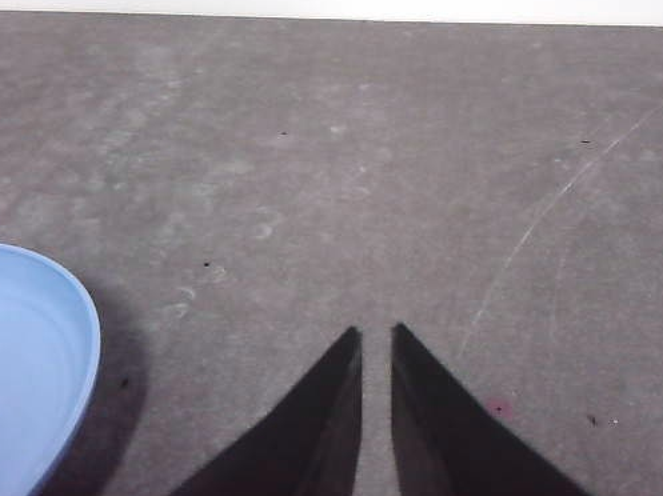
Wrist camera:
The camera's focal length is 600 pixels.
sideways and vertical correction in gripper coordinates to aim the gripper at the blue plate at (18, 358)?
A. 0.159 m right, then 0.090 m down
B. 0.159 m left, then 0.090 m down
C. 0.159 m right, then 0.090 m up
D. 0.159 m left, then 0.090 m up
B.
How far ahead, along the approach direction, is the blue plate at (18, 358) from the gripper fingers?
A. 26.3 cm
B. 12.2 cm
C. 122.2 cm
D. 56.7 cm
B.
